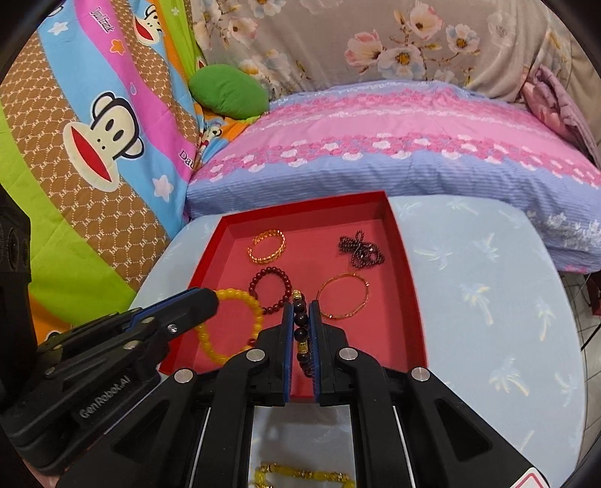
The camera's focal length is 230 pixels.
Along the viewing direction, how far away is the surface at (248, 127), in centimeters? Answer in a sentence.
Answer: Relative to the camera, the surface at (248, 127) sits at a depth of 73.8 cm.
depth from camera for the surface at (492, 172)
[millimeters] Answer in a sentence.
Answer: The estimated depth of the surface at (492, 172) from the camera is 286 mm.
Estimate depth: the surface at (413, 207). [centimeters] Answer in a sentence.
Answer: The depth of the surface at (413, 207) is 31.1 cm.
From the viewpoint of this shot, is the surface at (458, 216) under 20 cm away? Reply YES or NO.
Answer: NO
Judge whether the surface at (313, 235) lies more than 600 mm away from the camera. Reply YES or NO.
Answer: NO
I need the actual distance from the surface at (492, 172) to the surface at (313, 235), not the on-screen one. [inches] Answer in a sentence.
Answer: distance from the surface at (492, 172) to the surface at (313, 235) is roughly 13.3 in
